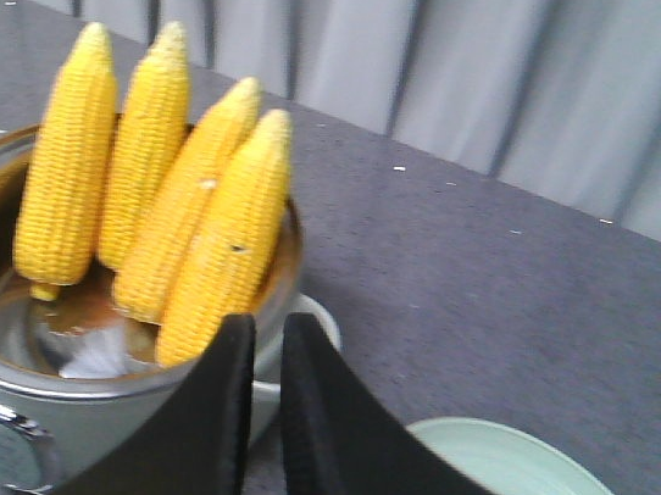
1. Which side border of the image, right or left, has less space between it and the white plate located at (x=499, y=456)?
right
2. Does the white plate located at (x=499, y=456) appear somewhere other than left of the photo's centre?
yes
